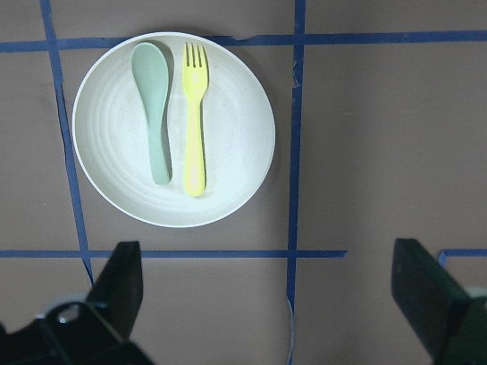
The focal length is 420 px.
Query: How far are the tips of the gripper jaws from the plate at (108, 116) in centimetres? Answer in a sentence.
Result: It's 30.9 cm.
